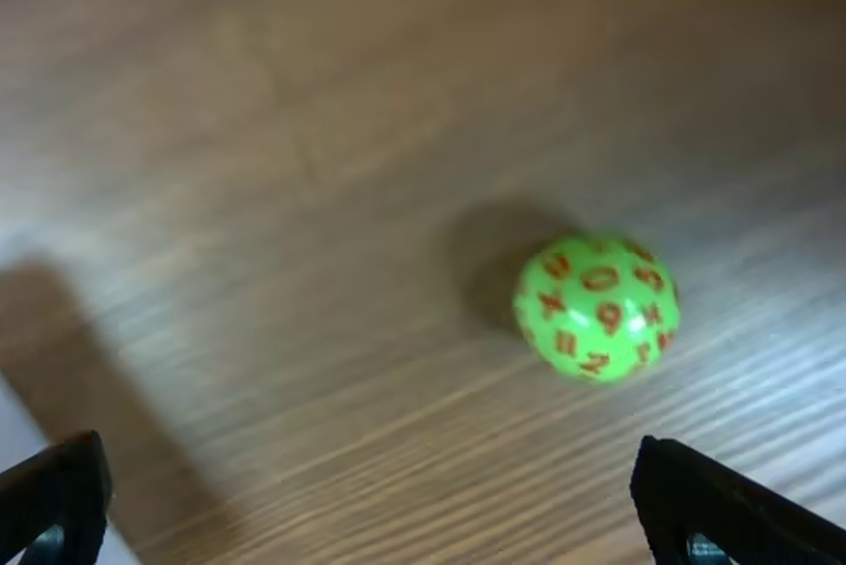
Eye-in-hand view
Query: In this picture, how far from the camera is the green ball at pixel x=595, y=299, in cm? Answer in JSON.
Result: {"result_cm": 21.6}
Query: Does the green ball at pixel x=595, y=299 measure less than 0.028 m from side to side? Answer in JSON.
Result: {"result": false}
